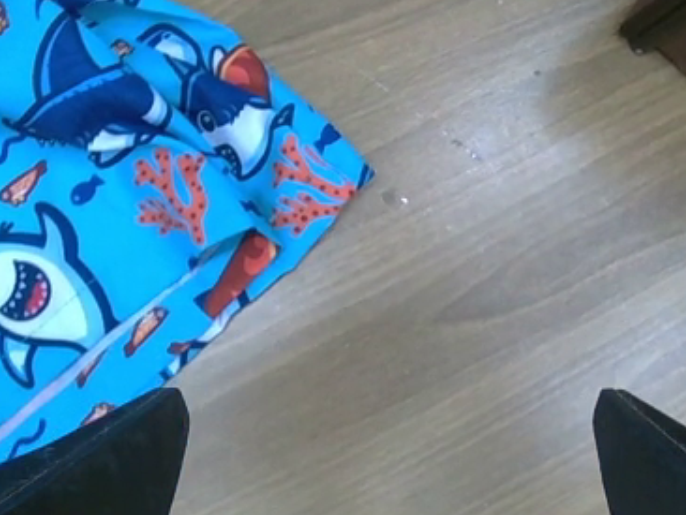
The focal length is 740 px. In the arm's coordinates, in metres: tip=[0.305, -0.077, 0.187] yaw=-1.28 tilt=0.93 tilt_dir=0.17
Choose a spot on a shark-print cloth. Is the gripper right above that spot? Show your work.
Shark-print cloth: pixel (66, 175)
Going straight down, the gripper lands at: (343, 376)
Offset right in the picture ≈ -0.111 m
Offset up in the picture ≈ 0.081 m
Picture right, in the arm's axes = (cos(yaw), sin(yaw)) = (cos(-1.28), sin(-1.28)) = (0.287, -0.958)
Picture up, in the arm's axes = (-sin(yaw), cos(yaw)) = (0.958, 0.287)
Move = offset right × picture right + offset up × picture up = -0.111 × (0.287, -0.958) + 0.081 × (0.958, 0.287) = (0.046, 0.130) m
Goal = tip + move = (0.305, -0.077) + (0.046, 0.130) = (0.351, 0.053) m
Distance to move = √(0.046² + 0.130²) = 0.138 m
Lined up (within 0.02 m)? 0.138 ≥ 0.02, so no
